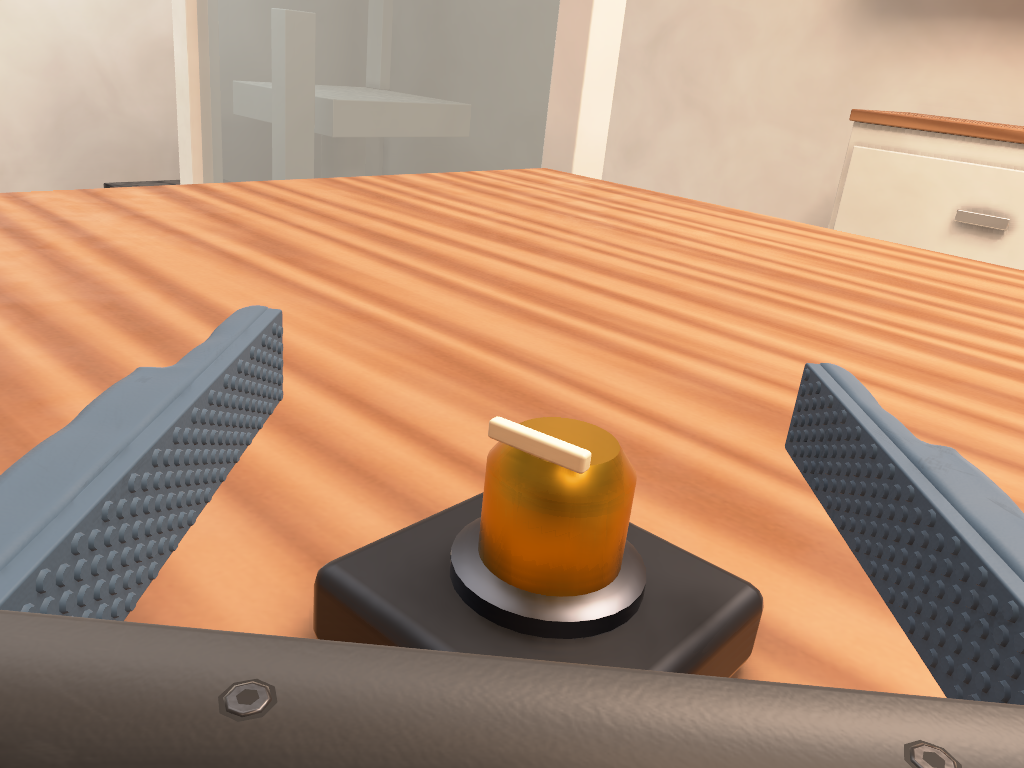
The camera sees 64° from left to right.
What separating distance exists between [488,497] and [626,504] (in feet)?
0.111

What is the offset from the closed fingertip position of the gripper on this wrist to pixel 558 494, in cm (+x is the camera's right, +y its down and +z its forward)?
(0.4, 2.7, -1.6)

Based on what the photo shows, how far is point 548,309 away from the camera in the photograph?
543 mm

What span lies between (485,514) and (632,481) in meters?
0.038

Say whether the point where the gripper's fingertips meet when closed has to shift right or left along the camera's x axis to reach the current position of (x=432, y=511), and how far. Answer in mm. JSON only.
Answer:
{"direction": "left", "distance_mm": 35}

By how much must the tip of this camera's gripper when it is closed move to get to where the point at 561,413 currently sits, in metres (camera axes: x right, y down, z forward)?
(0.016, 0.015, 0.179)

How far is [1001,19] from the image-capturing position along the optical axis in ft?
7.984

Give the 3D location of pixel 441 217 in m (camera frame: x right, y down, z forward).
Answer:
(-0.068, -0.160, 0.793)

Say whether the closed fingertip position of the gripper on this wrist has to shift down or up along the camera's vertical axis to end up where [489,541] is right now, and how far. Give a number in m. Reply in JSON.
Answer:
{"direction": "down", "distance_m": 0.040}

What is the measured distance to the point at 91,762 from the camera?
62mm

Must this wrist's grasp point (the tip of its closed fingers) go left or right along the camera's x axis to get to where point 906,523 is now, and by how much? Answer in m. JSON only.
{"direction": "right", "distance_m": 0.064}

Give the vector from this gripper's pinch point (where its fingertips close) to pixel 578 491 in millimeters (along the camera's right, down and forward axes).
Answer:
(8, 26, -16)

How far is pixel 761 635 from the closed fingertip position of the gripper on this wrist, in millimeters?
110

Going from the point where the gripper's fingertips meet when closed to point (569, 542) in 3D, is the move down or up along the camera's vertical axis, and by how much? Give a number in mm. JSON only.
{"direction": "down", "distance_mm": 38}

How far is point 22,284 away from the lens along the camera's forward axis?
0.481 m

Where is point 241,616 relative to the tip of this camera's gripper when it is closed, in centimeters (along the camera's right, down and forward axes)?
(-8.3, 6.6, 2.4)

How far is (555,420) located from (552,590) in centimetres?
4.4

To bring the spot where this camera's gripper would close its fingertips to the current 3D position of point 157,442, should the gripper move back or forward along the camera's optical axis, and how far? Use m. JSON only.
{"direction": "back", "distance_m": 0.074}

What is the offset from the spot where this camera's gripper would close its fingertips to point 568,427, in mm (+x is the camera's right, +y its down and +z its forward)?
(7, 12, 5)

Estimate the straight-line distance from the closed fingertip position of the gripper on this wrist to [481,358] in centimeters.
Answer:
23.8
